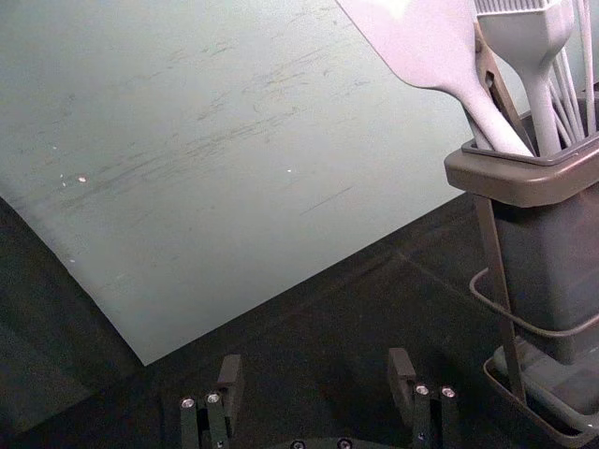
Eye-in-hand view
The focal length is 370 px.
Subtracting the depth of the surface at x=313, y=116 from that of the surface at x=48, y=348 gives -127 millimeters.
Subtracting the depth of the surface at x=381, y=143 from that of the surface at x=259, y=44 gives -136 millimeters.
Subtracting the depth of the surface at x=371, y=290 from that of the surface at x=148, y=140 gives 117 millimeters.
